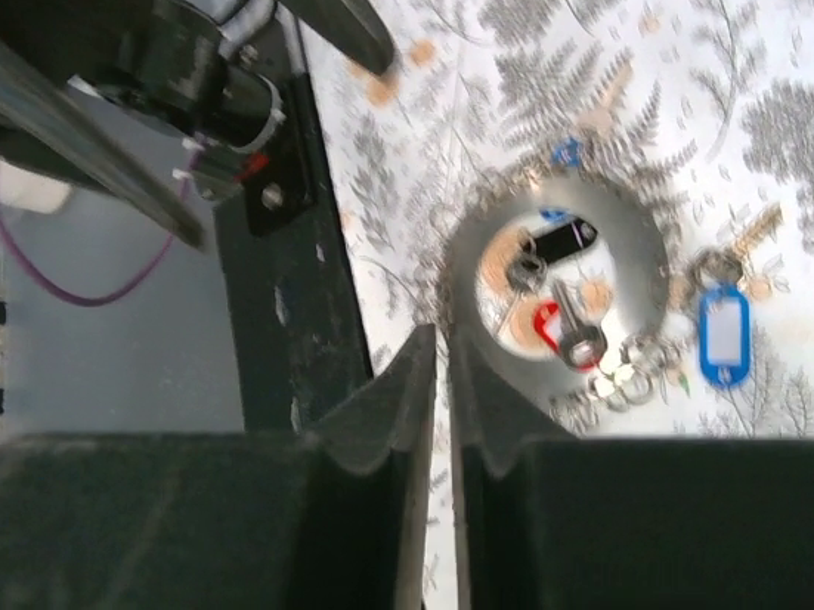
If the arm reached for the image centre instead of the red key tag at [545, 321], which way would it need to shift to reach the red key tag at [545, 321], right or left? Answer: right
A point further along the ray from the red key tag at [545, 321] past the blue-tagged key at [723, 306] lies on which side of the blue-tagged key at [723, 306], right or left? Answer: right
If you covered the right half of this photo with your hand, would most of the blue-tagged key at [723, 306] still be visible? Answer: no
